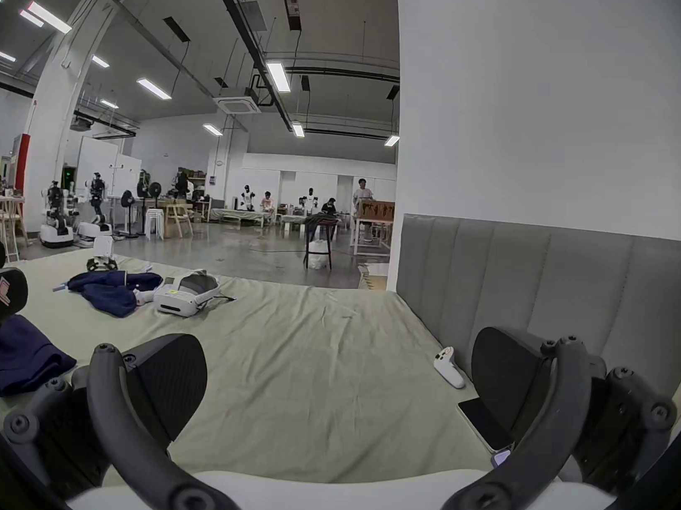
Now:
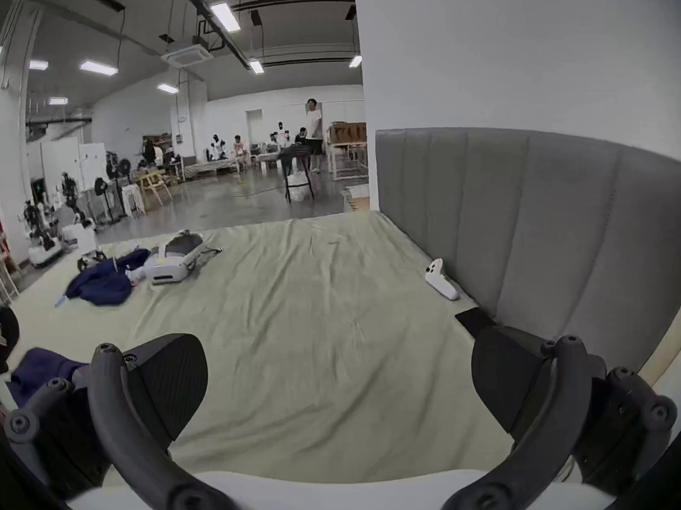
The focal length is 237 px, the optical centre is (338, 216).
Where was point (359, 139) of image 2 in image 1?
[385, 217]
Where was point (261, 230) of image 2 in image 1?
[276, 289]
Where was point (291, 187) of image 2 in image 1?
[310, 254]
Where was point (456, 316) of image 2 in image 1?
[459, 404]
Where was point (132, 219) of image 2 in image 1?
[148, 241]
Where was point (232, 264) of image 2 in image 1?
[242, 315]
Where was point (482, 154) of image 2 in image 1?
[505, 248]
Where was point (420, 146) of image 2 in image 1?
[446, 235]
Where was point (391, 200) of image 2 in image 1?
[411, 284]
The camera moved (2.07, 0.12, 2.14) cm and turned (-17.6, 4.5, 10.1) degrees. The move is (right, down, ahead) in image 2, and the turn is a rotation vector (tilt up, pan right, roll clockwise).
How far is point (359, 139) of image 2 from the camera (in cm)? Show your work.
Match in image 1: (385, 217)
Lens distortion: small
Corrected for the turn = (385, 217) rotated by (17.6, -4.5, -10.1) degrees = (361, 136)
Shift in y = 136 − 139 = -3 px, too small to triangulate
Depth by eye ≈ 429.4 cm
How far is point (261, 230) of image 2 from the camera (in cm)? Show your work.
Match in image 1: (276, 289)
Lens distortion: small
Corrected for the turn = (276, 289) rotated by (17.6, -4.5, -10.1) degrees = (267, 226)
Shift in x = 267 − 261 = 6 px, too small to triangulate
Depth by eye ≈ 101.4 cm
